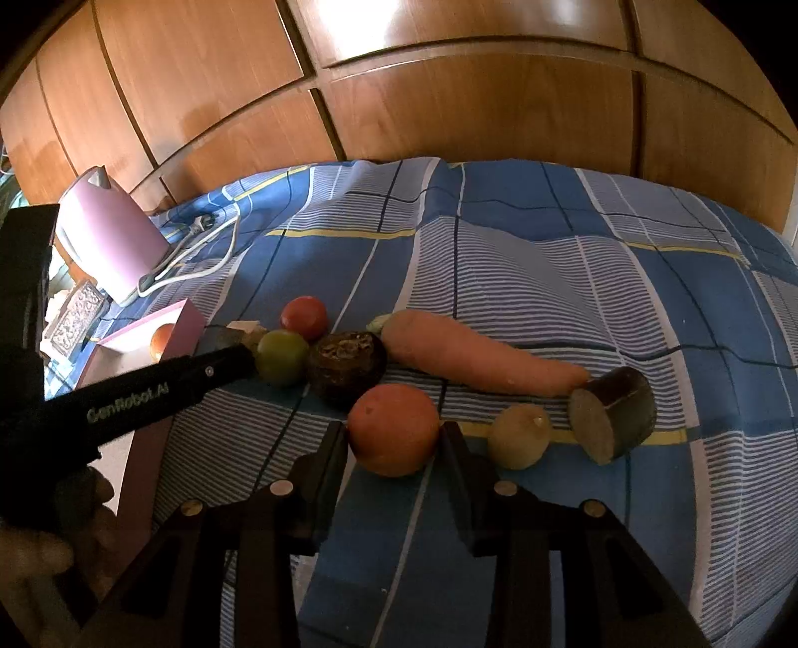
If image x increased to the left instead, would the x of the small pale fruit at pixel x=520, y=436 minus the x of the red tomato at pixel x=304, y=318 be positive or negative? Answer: Negative.
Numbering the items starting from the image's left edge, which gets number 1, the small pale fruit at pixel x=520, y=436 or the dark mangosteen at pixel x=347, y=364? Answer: The dark mangosteen.
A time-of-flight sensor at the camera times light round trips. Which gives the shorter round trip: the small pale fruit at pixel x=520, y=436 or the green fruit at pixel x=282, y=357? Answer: The small pale fruit.
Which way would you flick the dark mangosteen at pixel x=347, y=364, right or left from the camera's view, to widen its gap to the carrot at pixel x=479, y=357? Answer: Left.
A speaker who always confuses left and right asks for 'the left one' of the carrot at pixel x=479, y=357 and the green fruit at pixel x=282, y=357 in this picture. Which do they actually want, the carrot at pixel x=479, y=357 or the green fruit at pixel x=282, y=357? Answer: The carrot.
